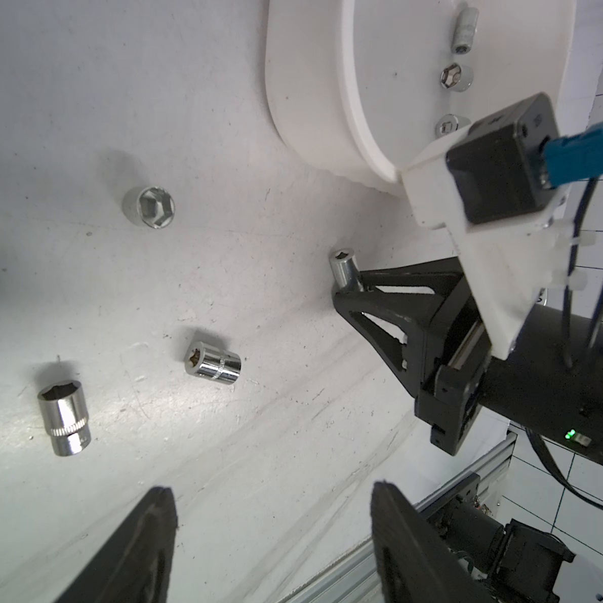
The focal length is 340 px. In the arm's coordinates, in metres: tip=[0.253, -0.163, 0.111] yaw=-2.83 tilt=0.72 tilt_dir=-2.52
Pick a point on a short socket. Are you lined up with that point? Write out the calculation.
Short socket: at (213, 363)
Spot straight below the gripper: (134, 373)
Error right in the image ≈ 0.035 m
Error up in the image ≈ 0.000 m
Image right, in the arm's axes = (cos(yaw), sin(yaw)) = (cos(-2.83), sin(-2.83)) = (-0.952, -0.307)
Image up, in the arm's axes = (-sin(yaw), cos(yaw)) = (0.307, -0.952)
Move = error right × image right + error up × image up = 0.035 × (-0.952, -0.307) + 0.000 × (0.307, -0.952) = (-0.033, -0.011) m
Target = tip + move = (0.253, -0.163) + (-0.033, -0.011) = (0.220, -0.174) m
Distance to move = √((-0.033)² + (-0.011)²) = 0.035 m
Lined up (within 0.02 m)? 0.035 ≥ 0.02, so no
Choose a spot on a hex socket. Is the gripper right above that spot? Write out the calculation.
Hex socket: at (149, 207)
Spot straight below the gripper: (134, 373)
Error right in the image ≈ 0.007 m
Error up in the image ≈ 0.072 m
Image right, in the arm's axes = (cos(yaw), sin(yaw)) = (cos(-2.83), sin(-2.83)) = (-0.952, -0.307)
Image up, in the arm's axes = (-sin(yaw), cos(yaw)) = (0.307, -0.952)
Move = error right × image right + error up × image up = 0.007 × (-0.952, -0.307) + 0.072 × (0.307, -0.952) = (0.015, -0.071) m
Target = tip + move = (0.253, -0.163) + (0.015, -0.071) = (0.268, -0.234) m
Distance to move = √(0.015² + (-0.071)²) = 0.073 m
Lined up (within 0.02 m)? 0.073 ≥ 0.02, so no
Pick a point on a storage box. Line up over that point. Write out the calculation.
Storage box: at (313, 106)
Spot straight below the gripper: (134, 373)
Error right in the image ≈ 0.070 m
Error up in the image ≈ 0.111 m
Image right, in the arm's axes = (cos(yaw), sin(yaw)) = (cos(-2.83), sin(-2.83)) = (-0.952, -0.307)
Image up, in the arm's axes = (-sin(yaw), cos(yaw)) = (0.307, -0.952)
Move = error right × image right + error up × image up = 0.070 × (-0.952, -0.307) + 0.111 × (0.307, -0.952) = (-0.033, -0.127) m
Target = tip + move = (0.253, -0.163) + (-0.033, -0.127) = (0.220, -0.290) m
Distance to move = √((-0.033)² + (-0.127)²) = 0.131 m
Already lined up (within 0.02 m)? 0.131 ≥ 0.02, so no
